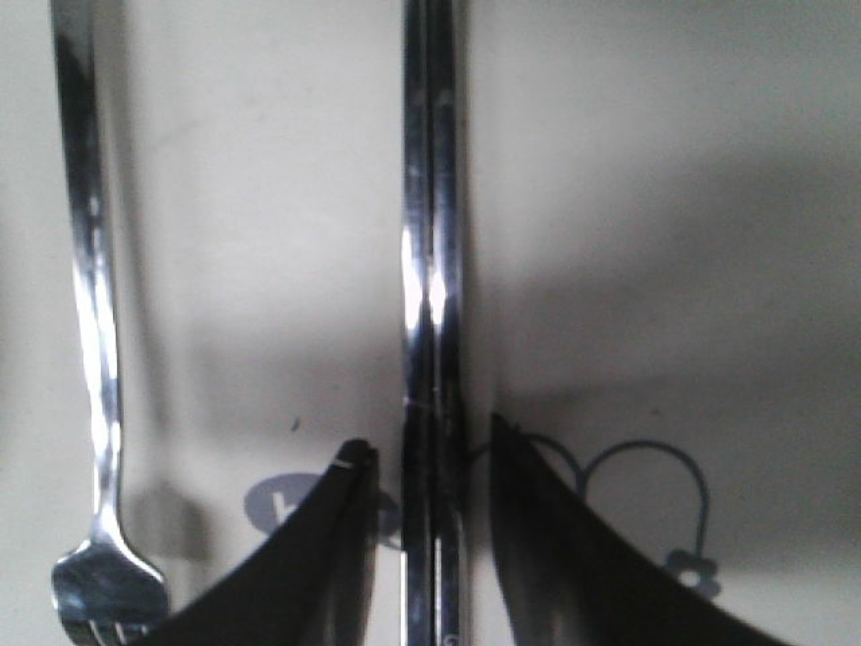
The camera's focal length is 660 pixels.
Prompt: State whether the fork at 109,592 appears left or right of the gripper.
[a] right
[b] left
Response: b

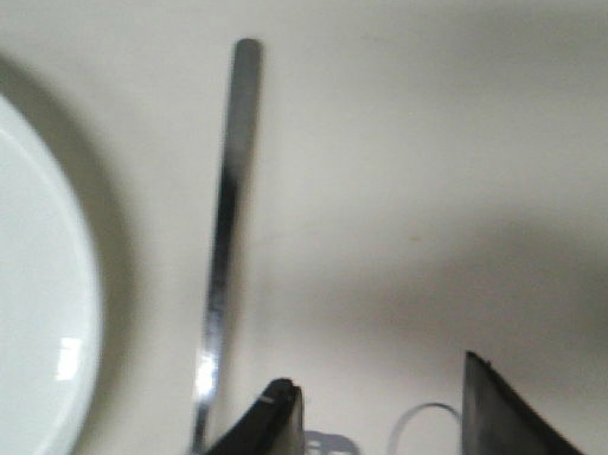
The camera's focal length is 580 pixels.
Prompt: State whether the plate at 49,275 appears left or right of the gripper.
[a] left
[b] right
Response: a

